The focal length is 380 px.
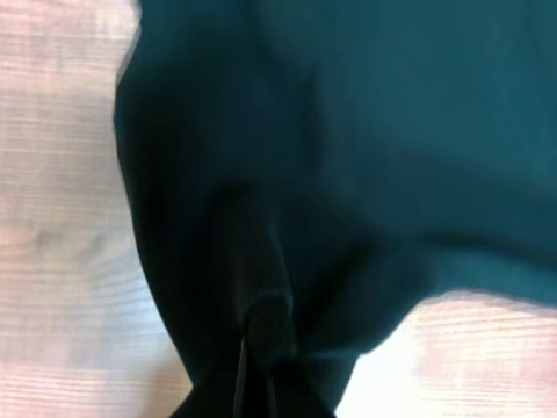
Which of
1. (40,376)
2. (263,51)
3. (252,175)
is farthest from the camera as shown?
(40,376)

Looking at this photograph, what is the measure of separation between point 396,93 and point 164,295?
8.06 inches

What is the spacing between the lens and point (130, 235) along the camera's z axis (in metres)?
0.25

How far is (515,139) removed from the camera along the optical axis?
0.790ft

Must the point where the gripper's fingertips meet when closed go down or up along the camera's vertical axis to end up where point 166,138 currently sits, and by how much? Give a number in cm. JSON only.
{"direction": "up", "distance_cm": 7.7}

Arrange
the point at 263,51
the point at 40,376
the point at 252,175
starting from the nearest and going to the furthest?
the point at 263,51 → the point at 252,175 → the point at 40,376

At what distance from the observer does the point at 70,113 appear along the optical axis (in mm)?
216

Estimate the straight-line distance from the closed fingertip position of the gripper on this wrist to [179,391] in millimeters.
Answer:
249

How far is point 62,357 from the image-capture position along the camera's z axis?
0.927 ft

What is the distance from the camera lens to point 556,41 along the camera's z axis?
0.722 feet

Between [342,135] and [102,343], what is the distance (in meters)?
0.23

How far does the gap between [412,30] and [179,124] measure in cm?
14.3

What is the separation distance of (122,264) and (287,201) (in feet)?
0.40

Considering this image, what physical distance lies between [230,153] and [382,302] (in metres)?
0.16

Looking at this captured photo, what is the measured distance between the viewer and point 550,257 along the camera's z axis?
0.28 m

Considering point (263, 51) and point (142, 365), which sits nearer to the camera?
point (263, 51)

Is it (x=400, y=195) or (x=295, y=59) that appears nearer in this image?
(x=295, y=59)

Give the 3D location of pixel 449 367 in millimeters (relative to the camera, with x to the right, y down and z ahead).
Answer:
(138, 128, 311)

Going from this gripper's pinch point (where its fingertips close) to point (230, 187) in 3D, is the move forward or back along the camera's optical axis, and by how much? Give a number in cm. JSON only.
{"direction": "forward", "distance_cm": 15.0}

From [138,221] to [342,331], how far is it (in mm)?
172

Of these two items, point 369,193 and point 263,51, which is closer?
point 263,51

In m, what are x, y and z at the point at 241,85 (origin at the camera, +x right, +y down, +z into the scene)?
(-0.022, -0.073, 0.223)

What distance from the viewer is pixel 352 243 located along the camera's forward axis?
26.2cm

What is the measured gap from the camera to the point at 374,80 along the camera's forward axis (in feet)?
0.73

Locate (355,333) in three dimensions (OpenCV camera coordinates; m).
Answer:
(0.059, 0.096, 0.293)

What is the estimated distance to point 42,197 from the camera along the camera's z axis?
0.770ft

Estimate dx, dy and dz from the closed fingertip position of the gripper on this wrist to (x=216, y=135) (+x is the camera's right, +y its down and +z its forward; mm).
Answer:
(-32, -80, 138)
